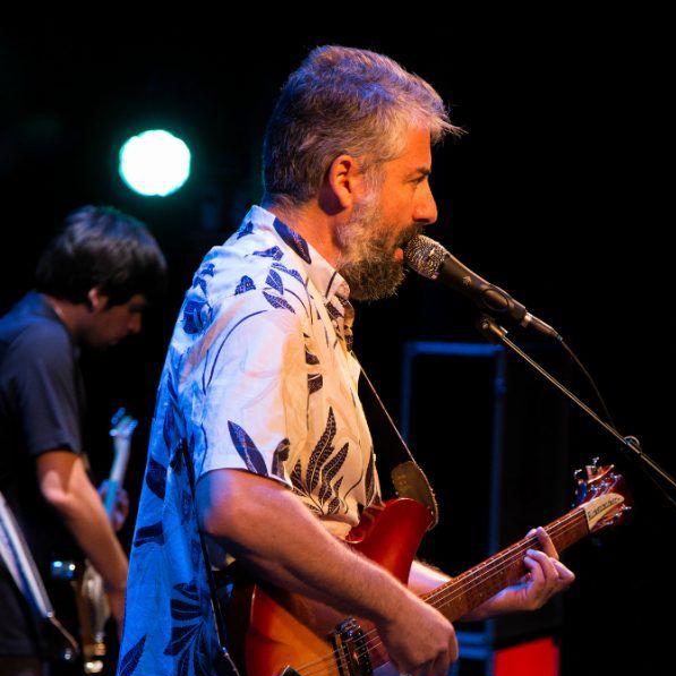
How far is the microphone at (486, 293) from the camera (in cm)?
230.3
